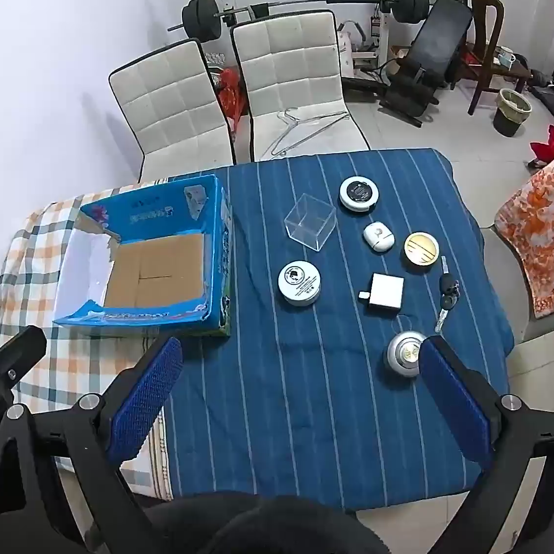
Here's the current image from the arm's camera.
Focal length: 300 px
To reach the gold tin @ (x=420, y=249) from the image centre, should the gripper move away from or towards the image's left edge?
away from

If the gold tin @ (x=420, y=249) were pushed sideways toward the image's middle, would it go left or right?
left

Suppose the lens faces north horizontally: is the small white case @ (x=378, y=236) more to the east or west of the image centre?
east

